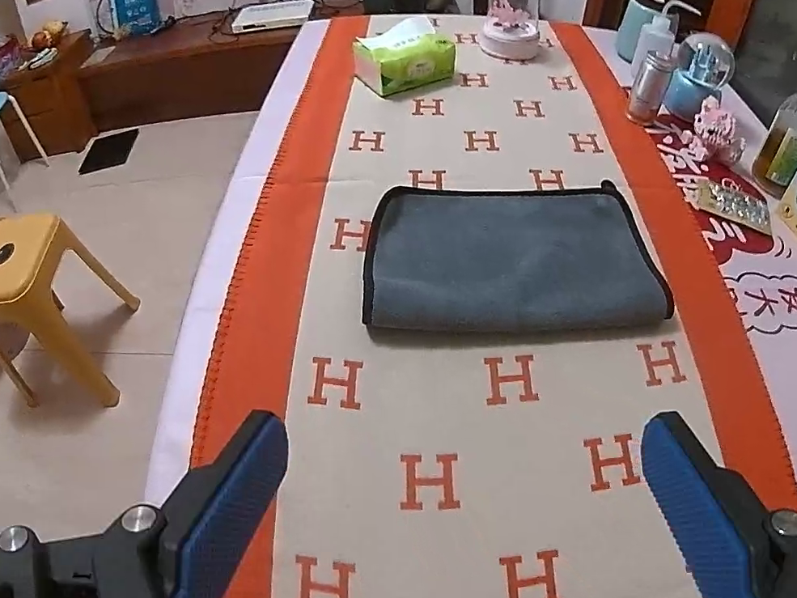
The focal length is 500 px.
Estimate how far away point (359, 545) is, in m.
0.33
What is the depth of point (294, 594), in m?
0.29
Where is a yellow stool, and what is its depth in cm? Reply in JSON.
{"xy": [32, 264], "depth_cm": 83.1}
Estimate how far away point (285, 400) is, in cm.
39.4
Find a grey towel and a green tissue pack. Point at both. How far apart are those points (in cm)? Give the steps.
Grey towel: pixel (563, 260), depth ≈ 49.6 cm
Green tissue pack: pixel (410, 55), depth ≈ 67.8 cm
Difference in the image plane ≈ 36.0 cm
Depth difference = 67.8 − 49.6 = 18.2 cm
Total distance = √(difference in the image plane² + depth difference²) = √(36.0² + 18.2²) = 40.3 cm
